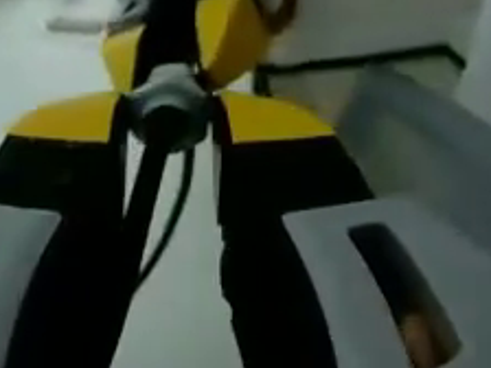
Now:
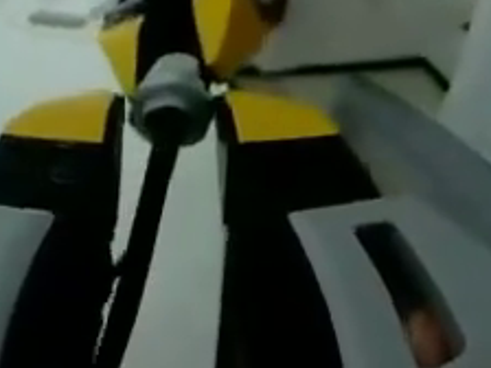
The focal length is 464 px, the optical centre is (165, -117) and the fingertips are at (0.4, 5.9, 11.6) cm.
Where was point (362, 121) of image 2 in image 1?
[379, 110]
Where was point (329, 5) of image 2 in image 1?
out of view
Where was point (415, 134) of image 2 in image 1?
[432, 118]
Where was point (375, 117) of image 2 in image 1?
[392, 104]
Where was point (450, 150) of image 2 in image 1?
[470, 132]
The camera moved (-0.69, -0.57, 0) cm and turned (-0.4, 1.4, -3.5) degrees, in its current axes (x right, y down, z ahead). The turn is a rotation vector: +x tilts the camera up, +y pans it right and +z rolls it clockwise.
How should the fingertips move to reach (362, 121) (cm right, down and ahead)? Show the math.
In image 1: (379, 110)
Lens distortion: significant, but it mostly cancels in the depth
With the camera's turn undone = (379, 110) rotated by (0.4, -1.4, 3.5) degrees = (351, 116)
Disparity in x = 351 - 362 = -11 px
Pixels from centre = 351 - 165 = 186 px
Depth = (focal length * move right - pixels from centre * move ahead) / disparity = (464 * (-0.69) - 186 * 0) / (-11) = (-320.16 - 0) / (-11) = -320.16 / (-11) = 29.1 cm
Right of the camera: about 14.7 cm
Down from the camera: about 17.8 cm
Offset = (right, down, depth) - fingertips = (14.7, 17.8, 29.1) - (0.4, 5.9, 11.6) = (14.3, 11.9, 17.5) cm
Between the fingers? no
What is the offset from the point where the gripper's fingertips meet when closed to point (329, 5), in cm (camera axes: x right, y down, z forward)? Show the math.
In image 1: out of view, so can't triangulate
Depth by eye: about 33.9 cm
Right of the camera: about 12.9 cm
Down from the camera: about 9.6 cm
Offset = (right, down, depth) - fingertips = (12.9, 9.6, 33.9) - (0.4, 5.9, 11.6) = (12.5, 3.7, 22.3) cm
Between the fingers? no
